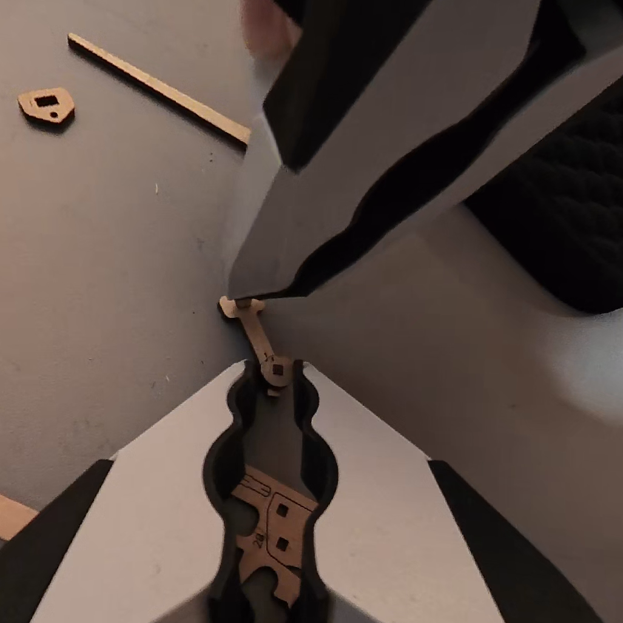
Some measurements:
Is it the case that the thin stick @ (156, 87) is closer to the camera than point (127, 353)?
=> nope
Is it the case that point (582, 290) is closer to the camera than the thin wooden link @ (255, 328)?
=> nope
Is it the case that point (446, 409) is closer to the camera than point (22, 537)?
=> nope
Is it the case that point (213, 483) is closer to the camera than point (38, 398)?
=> yep
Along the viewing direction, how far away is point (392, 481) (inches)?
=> 3.4
